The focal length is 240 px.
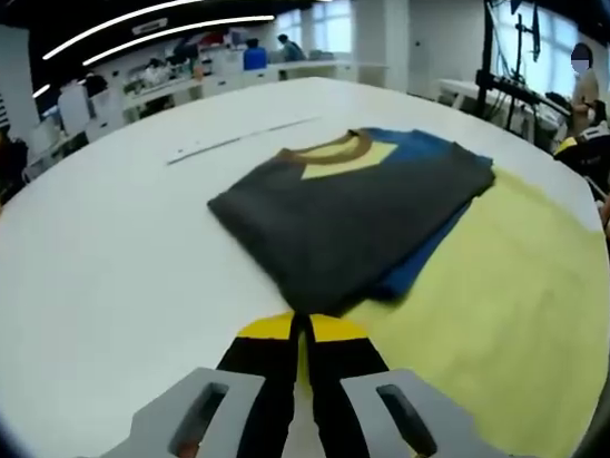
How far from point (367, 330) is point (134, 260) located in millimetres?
191

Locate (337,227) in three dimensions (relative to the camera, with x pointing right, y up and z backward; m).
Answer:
(0.025, 0.001, -0.176)

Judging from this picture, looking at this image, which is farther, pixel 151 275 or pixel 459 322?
pixel 151 275

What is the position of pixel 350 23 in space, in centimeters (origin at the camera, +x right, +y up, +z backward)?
(93.0, 402.8, -331.0)

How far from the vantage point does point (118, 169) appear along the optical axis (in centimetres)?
31.8

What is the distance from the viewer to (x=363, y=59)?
3431mm

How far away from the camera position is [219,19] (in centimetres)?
382.3

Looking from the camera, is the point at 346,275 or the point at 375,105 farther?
the point at 375,105

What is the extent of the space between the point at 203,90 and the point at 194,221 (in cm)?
216.3

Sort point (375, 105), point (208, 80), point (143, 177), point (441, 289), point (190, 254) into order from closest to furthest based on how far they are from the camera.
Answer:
point (441, 289)
point (190, 254)
point (143, 177)
point (375, 105)
point (208, 80)

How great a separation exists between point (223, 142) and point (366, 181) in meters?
0.245

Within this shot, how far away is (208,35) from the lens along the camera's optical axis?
4013 mm

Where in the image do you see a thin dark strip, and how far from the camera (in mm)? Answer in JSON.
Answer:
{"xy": [240, 138], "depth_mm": 351}

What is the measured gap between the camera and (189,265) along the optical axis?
0.163 meters

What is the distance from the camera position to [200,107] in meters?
0.599

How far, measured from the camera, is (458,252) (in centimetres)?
15.7

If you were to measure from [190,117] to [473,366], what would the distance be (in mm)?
687

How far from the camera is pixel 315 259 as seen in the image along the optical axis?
0.499 feet
